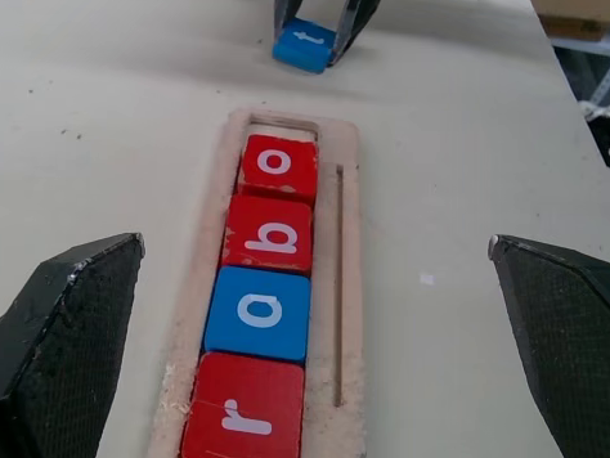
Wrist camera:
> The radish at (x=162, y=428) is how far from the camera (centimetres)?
I can't answer that: there isn't a radish in the photo.
> At which pixel can you see the long pale-wood tray, and how far away, in centimetres?
(x=345, y=292), 17.7 cm
